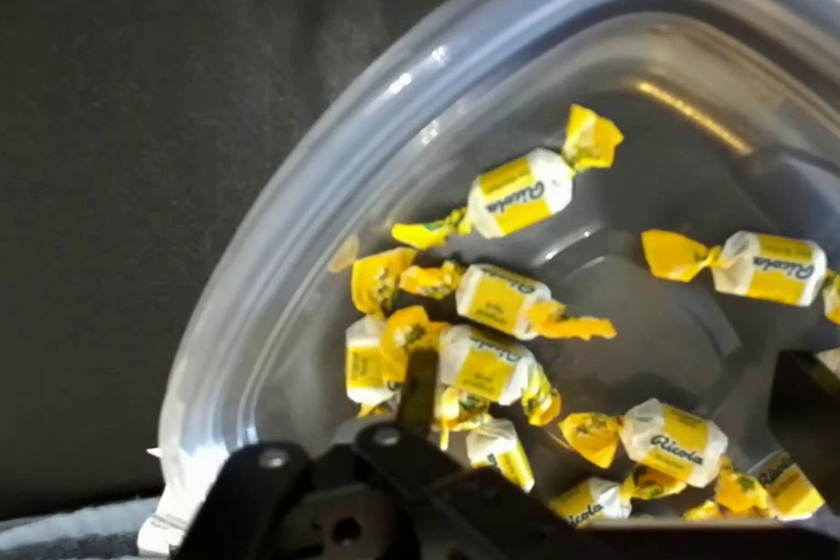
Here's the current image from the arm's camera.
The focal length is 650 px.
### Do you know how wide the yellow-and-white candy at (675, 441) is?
around 1.7 cm

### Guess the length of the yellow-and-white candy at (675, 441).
around 2.6 cm

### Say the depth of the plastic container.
around 15.5 cm

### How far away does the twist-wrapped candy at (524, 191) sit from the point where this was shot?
around 15.6 cm

